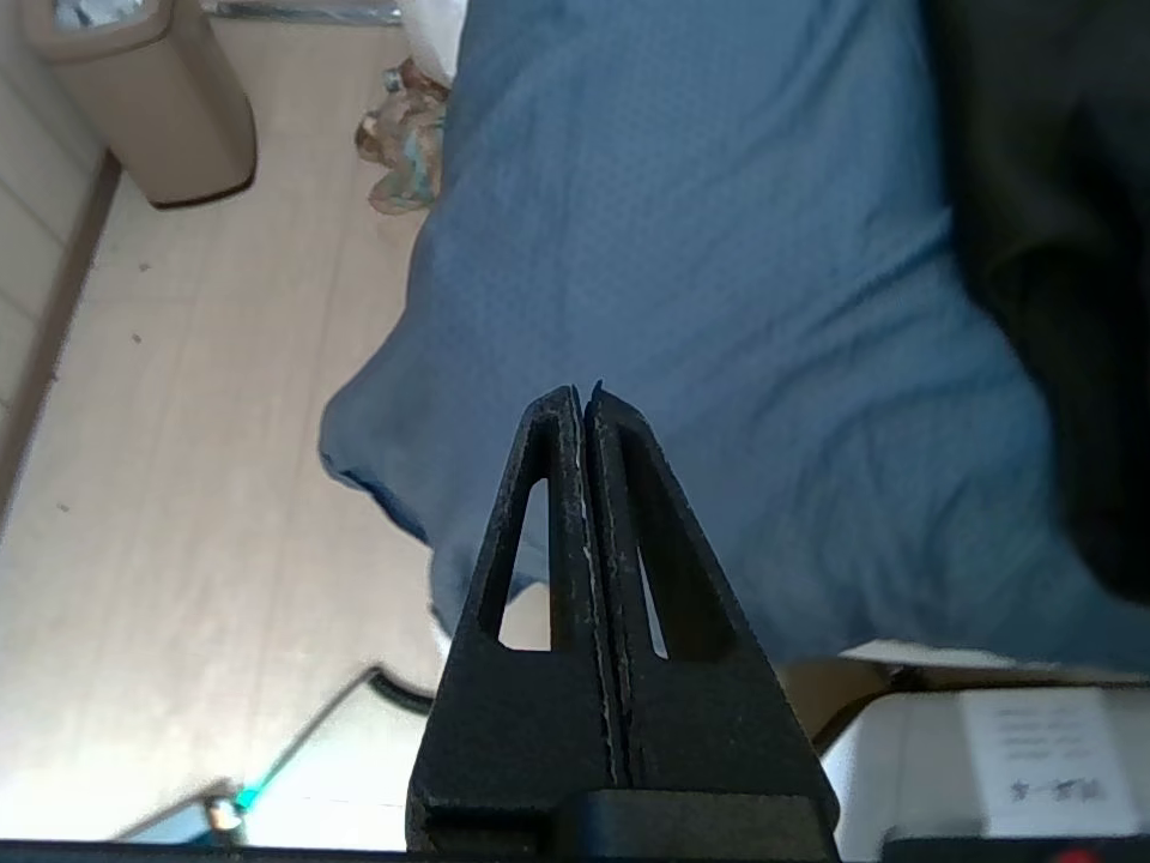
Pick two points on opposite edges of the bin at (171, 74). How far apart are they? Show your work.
Physical size ≈ 23.0 cm
Opposite edges: (86, 118), (222, 48)
Size in pixels = √((222 − 86)² + (118 − 48)²) = 153 px
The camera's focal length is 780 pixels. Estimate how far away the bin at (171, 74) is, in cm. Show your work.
Distance from the camera = focal length × physical size / size in pixels = 780 × 23.0 / 153 = 117.3 cm
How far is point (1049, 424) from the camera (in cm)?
32.1
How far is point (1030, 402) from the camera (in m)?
0.323
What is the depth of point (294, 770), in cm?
95.2
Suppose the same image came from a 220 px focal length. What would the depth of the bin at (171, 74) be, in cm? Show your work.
Distance from the camera = focal length × physical size / size in pixels = 220 × 23.0 / 153 = 33.1 cm
